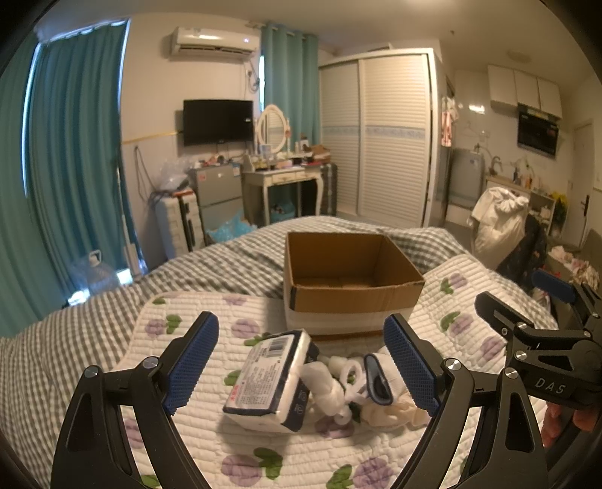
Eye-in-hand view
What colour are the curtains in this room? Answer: Teal
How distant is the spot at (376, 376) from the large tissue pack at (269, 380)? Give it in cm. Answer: 11.2
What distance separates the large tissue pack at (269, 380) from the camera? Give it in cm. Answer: 20.9
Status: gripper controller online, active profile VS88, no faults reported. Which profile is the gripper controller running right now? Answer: VS88
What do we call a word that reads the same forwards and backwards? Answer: It is called a palindrome.
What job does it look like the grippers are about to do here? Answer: Probably packing items into a box
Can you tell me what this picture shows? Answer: Two black grippers reach over a bed with a box, a wrapped pack and a small pile of soft items, in a room with a wardrobe, a dressing table and a wall-mounted screen.
